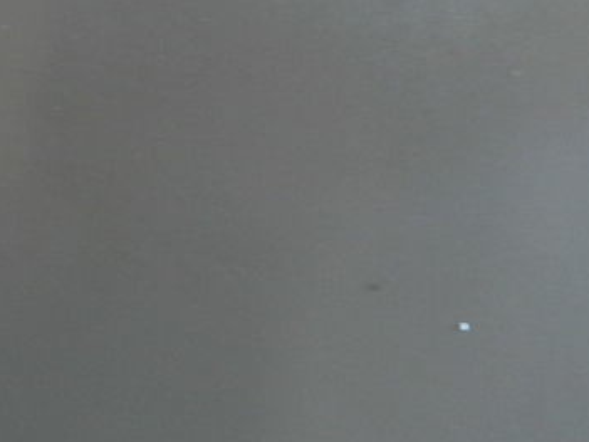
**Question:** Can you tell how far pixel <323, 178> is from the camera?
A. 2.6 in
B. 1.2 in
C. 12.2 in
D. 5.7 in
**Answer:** C. 12.2 in

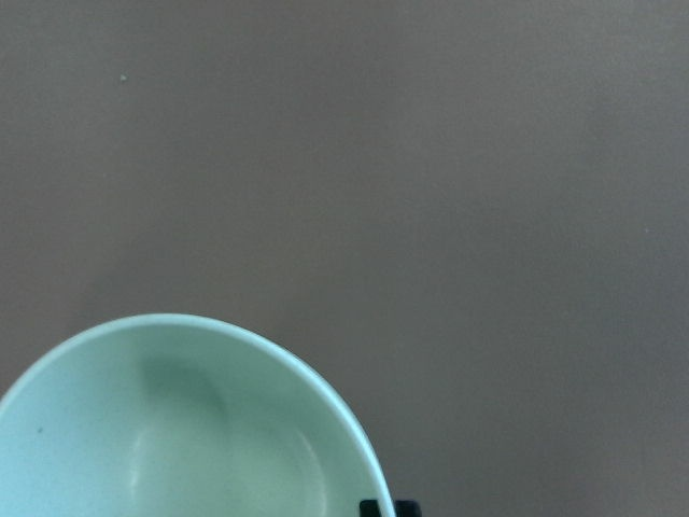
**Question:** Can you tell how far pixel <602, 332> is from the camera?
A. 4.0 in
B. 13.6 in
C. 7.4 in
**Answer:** C. 7.4 in

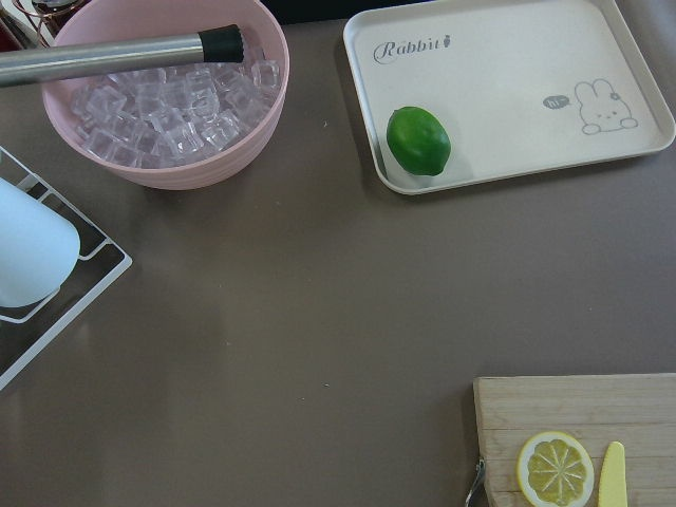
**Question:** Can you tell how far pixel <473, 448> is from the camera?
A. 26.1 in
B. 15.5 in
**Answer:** B. 15.5 in

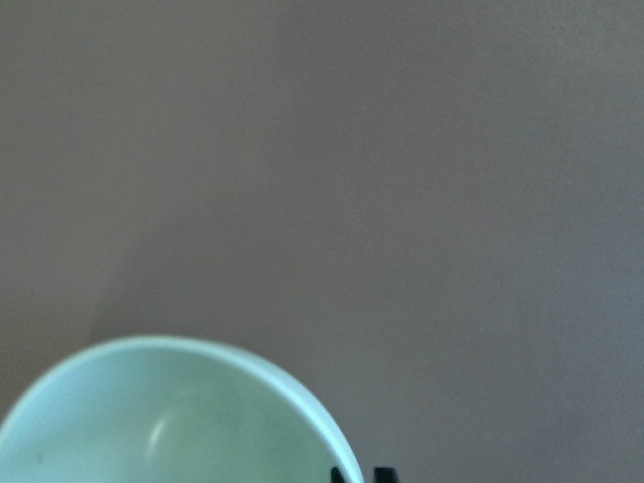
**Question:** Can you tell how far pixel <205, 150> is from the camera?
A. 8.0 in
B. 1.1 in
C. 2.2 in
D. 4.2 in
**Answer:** A. 8.0 in

